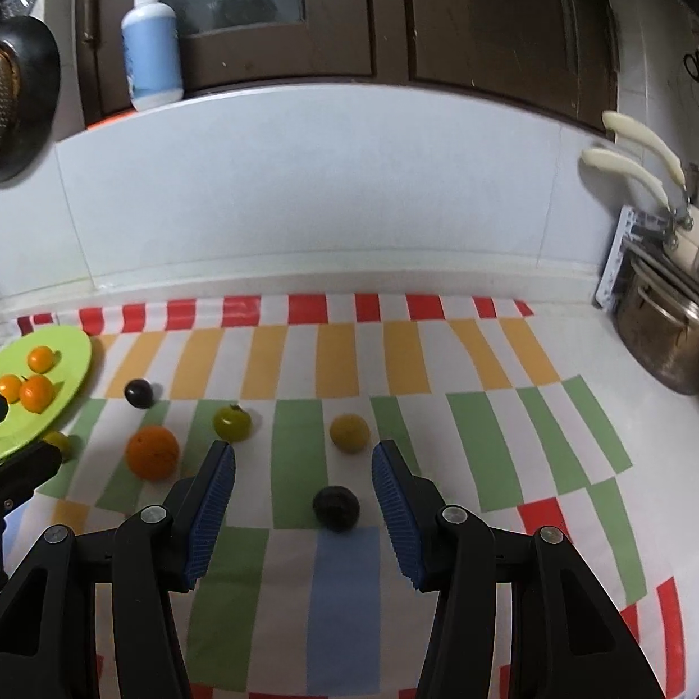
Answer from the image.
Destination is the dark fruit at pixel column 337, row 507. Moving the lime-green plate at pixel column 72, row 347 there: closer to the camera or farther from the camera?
closer
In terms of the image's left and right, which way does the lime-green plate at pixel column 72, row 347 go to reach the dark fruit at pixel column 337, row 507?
right
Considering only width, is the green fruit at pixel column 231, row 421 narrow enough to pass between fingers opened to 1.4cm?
no
